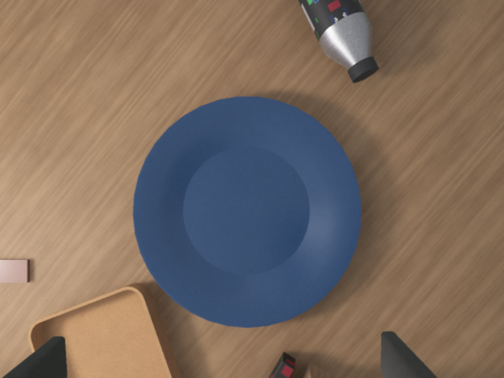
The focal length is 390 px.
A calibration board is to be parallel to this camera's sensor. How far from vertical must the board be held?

82 degrees.

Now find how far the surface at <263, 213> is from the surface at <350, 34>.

0.211 m.

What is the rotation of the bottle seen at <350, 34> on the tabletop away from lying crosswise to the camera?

65 degrees.

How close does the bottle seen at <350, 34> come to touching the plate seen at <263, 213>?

0.055 m.

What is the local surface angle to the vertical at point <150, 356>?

90 degrees.

